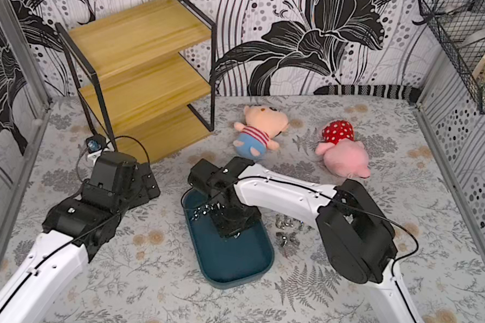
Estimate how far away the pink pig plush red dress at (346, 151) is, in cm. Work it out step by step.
Actual span: about 18.3 cm
Edge pixels: (322, 127), (370, 175)
Apparent span = sqrt((370 - 322)^2 + (175 - 127)^2) = 68 px
Focal length: about 400 px
Depth = focal length * actual span / apparent span = 400 * 18.3 / 68 = 107.6 cm
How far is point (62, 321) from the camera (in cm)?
82.8
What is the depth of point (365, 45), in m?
1.138
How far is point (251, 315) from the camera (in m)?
0.832
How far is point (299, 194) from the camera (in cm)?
60.5
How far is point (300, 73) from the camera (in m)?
1.215
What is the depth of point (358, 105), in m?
1.225
